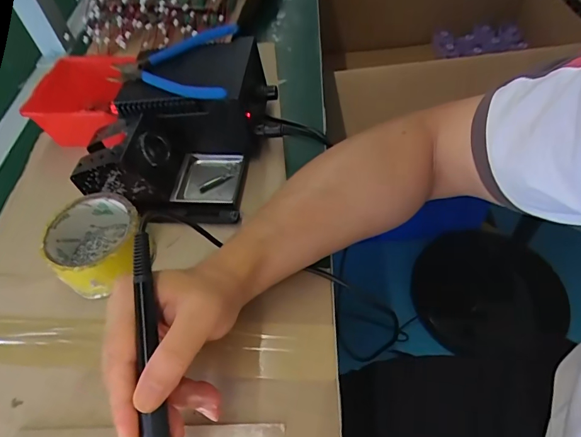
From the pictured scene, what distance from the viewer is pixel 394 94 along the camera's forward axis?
733 millimetres

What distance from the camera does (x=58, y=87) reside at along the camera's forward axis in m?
0.528

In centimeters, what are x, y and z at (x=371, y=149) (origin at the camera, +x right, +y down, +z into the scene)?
(7.2, -6.1, 36.4)

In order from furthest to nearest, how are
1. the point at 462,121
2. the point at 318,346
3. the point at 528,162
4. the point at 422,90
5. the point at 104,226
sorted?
the point at 422,90, the point at 104,226, the point at 462,121, the point at 318,346, the point at 528,162

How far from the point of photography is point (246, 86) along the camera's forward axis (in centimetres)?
45.0

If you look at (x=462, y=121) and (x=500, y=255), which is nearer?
(x=462, y=121)

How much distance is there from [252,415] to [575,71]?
324mm

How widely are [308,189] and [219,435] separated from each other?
0.200 m

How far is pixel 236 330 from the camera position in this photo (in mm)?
344

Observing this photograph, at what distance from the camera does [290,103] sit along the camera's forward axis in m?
0.653

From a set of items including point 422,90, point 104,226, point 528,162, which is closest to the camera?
point 528,162

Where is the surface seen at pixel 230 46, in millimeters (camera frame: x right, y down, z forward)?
(-67, -191, 455)

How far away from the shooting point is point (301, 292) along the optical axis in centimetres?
36.3

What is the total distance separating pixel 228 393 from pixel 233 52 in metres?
0.342

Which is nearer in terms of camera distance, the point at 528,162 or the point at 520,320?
the point at 528,162

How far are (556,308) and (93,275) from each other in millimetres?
1195

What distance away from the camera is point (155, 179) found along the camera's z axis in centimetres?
40.7

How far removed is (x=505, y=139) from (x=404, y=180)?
9.2 centimetres

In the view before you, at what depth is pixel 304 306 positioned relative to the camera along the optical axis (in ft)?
1.169

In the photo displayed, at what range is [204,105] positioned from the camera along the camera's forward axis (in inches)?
15.98

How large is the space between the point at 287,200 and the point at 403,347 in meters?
0.872

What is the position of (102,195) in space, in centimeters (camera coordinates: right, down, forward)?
(-18.0, -2.2, 39.2)

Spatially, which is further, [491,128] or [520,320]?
[520,320]
